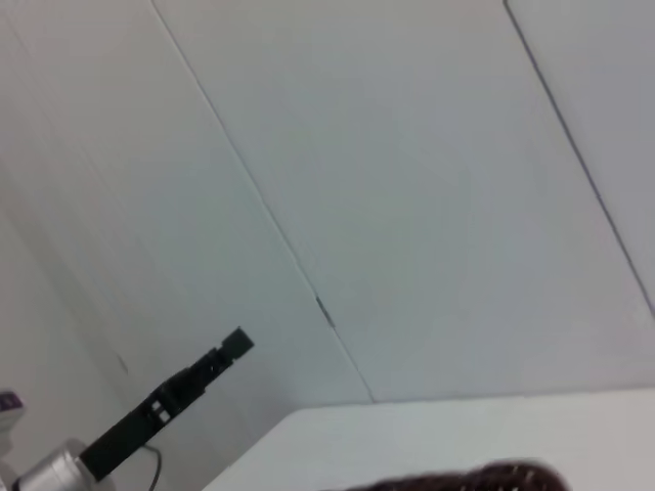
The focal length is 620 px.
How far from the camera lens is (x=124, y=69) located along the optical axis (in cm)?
78.5

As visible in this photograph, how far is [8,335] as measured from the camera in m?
1.149

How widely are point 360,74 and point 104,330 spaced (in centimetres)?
76.8

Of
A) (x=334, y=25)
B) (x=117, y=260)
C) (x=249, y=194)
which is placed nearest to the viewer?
(x=334, y=25)

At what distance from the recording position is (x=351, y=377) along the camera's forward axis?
783mm

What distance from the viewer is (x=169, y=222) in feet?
2.852

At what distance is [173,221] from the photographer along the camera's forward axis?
861 mm

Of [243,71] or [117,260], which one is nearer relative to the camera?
[243,71]

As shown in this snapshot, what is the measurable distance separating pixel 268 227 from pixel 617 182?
399 millimetres

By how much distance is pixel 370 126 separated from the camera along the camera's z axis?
23.71 inches

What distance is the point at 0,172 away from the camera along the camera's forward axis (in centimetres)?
110.4

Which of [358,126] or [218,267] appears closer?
[358,126]

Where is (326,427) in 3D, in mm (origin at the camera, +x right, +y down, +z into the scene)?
(-10, 235, 811)

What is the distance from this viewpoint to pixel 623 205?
0.499 metres

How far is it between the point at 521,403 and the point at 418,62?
1.137ft

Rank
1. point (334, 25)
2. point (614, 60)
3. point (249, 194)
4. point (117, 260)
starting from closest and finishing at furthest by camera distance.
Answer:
point (614, 60)
point (334, 25)
point (249, 194)
point (117, 260)

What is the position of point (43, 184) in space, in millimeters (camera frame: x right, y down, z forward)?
(-479, -103, 1030)

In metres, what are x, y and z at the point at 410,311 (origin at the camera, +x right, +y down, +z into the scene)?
(0.084, 0.071, 0.677)

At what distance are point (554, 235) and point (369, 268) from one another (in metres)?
0.210

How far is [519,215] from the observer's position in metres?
0.553

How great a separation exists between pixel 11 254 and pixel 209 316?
0.498 metres

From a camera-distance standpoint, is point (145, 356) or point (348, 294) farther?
point (145, 356)

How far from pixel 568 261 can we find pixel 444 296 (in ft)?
0.448
